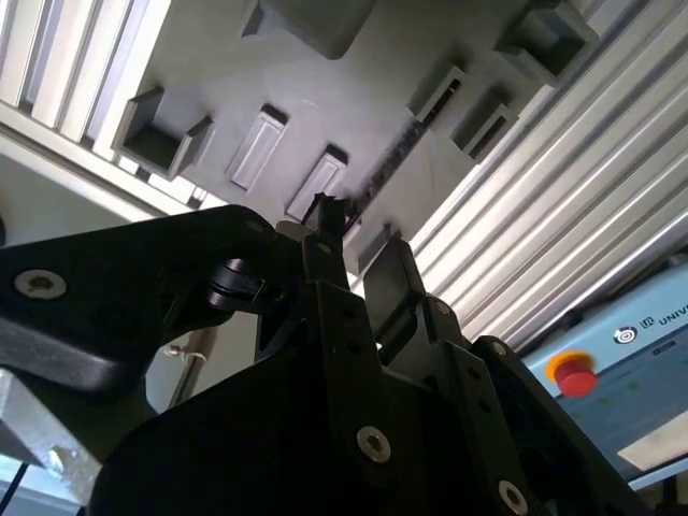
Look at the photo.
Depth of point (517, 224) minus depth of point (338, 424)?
The depth of point (517, 224) minus the depth of point (338, 424) comes out to 25.2 cm.
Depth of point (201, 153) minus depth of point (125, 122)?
The depth of point (201, 153) minus the depth of point (125, 122) comes out to 4.6 cm.
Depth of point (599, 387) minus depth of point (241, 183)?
The depth of point (599, 387) minus the depth of point (241, 183) comes out to 7.5 cm.
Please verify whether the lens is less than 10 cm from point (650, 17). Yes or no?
no
